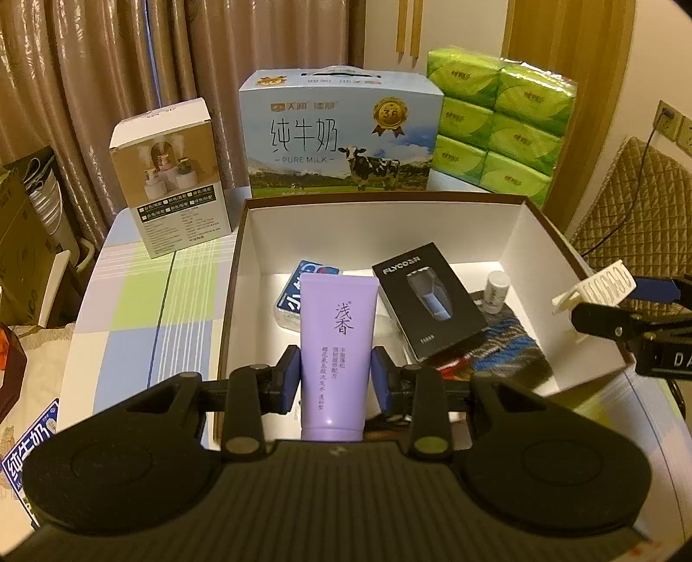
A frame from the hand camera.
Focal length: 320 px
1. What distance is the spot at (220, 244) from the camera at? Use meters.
0.41 meters or so.
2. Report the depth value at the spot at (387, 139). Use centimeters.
It's roughly 38 centimeters from the lens.
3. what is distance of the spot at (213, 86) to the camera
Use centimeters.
81 centimeters.
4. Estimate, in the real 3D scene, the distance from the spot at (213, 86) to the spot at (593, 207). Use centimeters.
Around 115 centimeters.
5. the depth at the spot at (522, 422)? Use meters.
0.06 meters.
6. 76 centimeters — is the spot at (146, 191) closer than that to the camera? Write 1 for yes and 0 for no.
1
